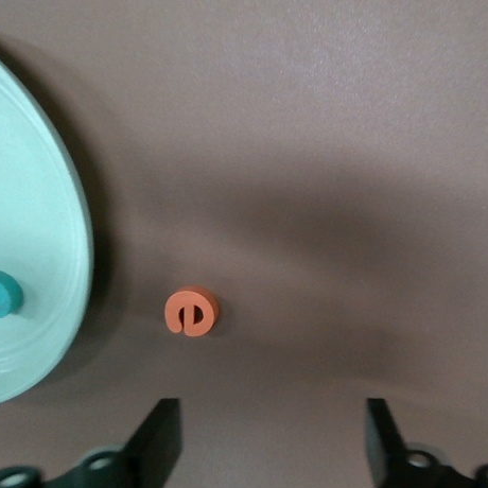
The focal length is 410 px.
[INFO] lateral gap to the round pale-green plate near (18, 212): Left 12.6 centimeters.
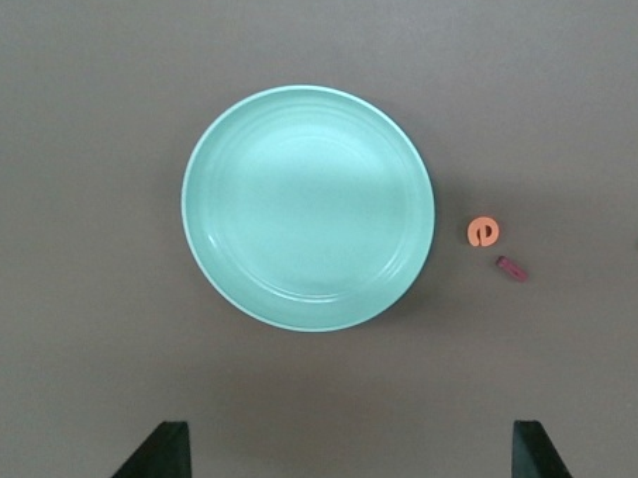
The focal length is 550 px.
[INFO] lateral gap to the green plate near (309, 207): Left 5.4 centimeters.
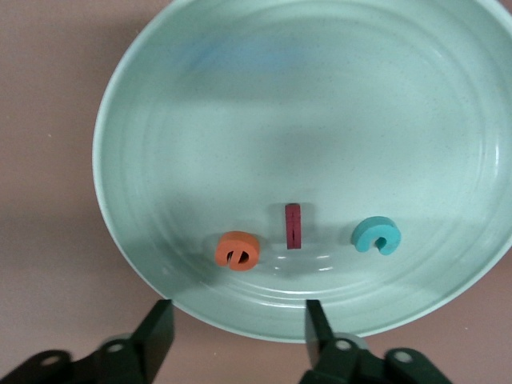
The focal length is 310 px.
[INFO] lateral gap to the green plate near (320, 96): Right 3.8 centimeters.
